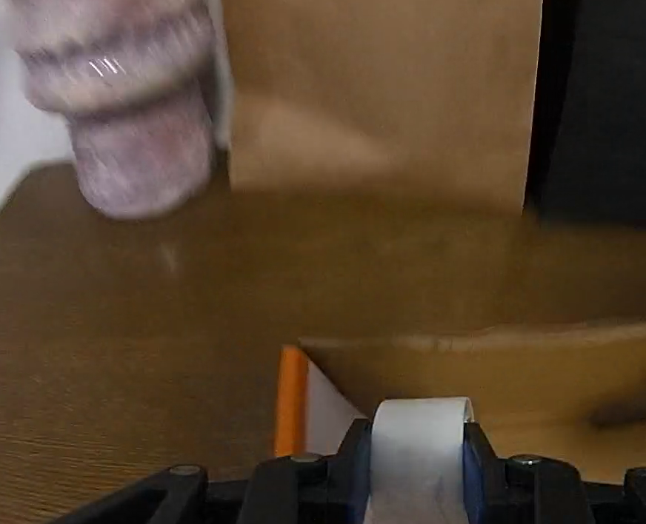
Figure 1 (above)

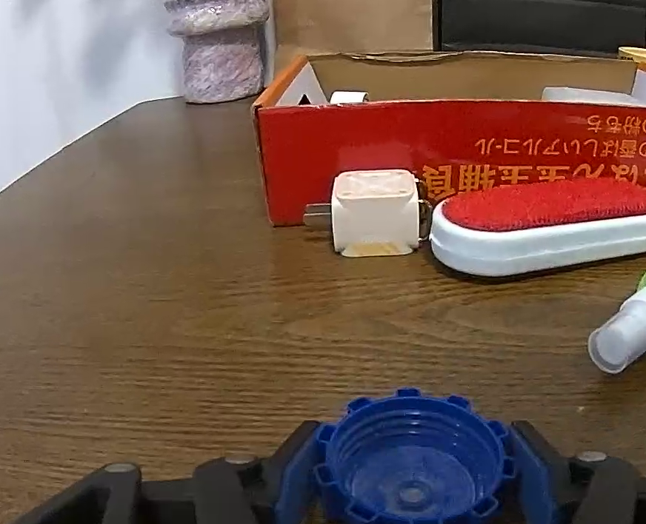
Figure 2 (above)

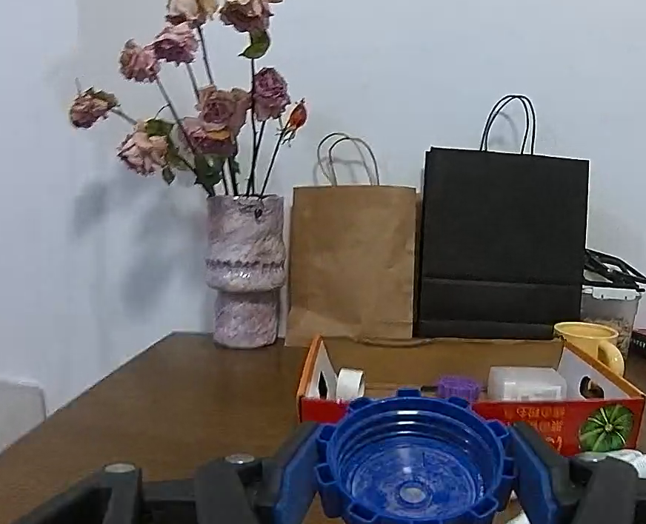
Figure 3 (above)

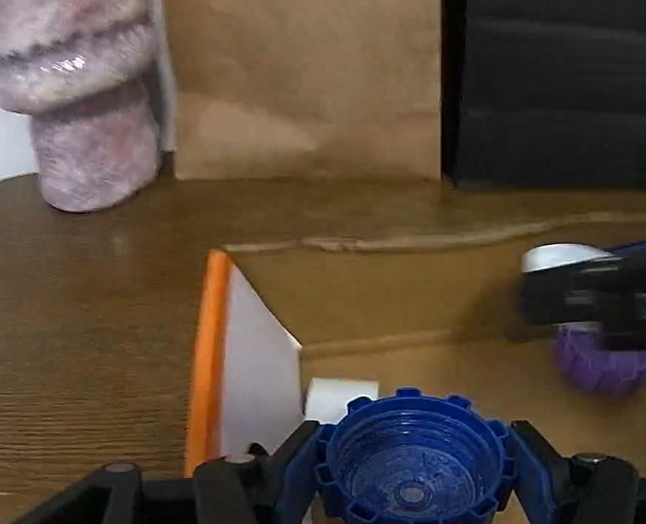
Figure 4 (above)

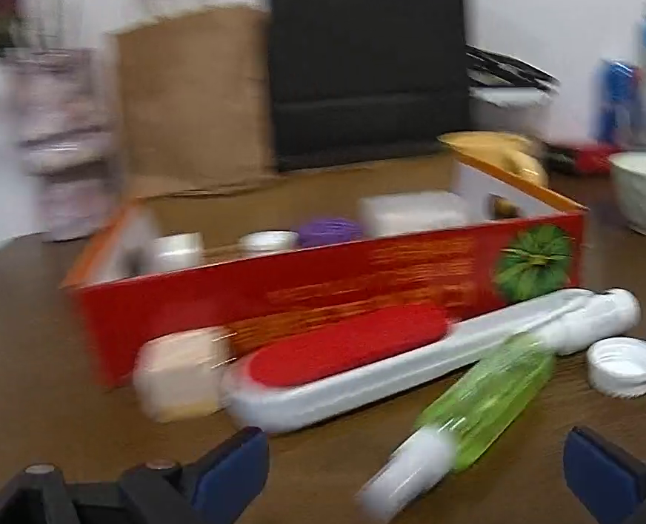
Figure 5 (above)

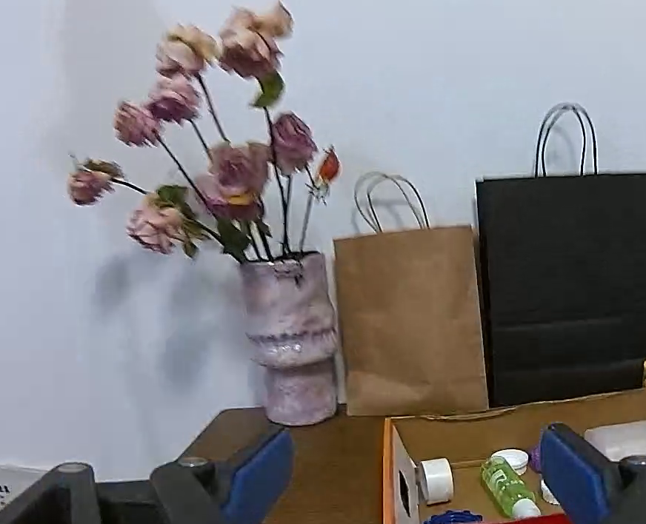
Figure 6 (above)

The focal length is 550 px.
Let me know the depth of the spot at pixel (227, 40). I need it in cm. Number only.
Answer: 52.1
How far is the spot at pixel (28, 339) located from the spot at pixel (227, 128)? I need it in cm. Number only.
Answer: 57.7
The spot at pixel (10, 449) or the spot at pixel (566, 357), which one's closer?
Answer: spot at pixel (566, 357)
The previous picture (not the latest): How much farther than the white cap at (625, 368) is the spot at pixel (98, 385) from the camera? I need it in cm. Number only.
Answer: 7.7
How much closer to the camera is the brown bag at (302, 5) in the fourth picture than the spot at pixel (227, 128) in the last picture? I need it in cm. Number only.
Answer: 50.6
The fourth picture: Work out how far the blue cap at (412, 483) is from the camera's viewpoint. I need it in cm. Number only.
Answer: 13.2
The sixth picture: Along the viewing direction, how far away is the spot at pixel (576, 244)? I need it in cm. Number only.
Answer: 67.5
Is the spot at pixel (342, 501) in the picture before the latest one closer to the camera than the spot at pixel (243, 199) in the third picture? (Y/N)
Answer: Y
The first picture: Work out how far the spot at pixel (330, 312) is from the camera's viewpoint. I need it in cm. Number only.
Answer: 30.5
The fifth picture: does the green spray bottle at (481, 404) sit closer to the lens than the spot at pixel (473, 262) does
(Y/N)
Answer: Y
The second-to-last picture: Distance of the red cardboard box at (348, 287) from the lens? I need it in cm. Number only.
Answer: 32.6
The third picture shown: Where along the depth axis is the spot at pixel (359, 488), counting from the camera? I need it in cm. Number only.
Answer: 12.9
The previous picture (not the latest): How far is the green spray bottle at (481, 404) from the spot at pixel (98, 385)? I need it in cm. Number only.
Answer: 24.1
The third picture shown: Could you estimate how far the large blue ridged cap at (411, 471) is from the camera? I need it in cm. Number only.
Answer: 13.2
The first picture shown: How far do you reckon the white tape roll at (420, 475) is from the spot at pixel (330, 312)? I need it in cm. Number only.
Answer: 18.5
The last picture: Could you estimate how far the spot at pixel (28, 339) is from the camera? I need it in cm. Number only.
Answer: 98.7
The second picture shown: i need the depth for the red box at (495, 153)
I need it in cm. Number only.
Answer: 28.7
